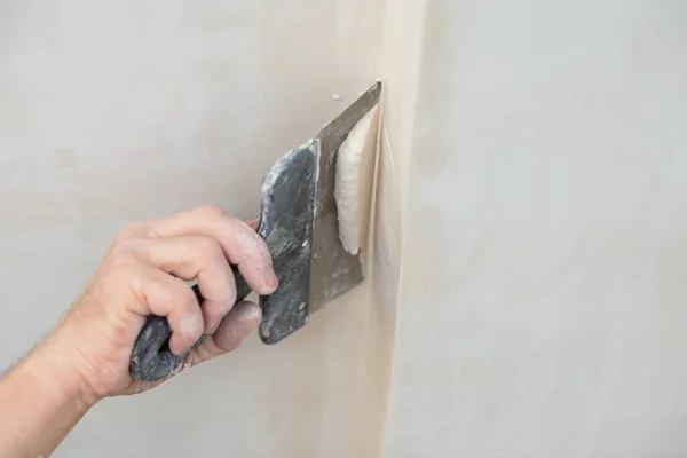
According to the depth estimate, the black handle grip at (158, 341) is 0.66 m from the camera.
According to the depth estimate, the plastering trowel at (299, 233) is 0.70 m from the camera.
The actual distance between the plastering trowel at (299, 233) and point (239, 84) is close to 0.11 m.
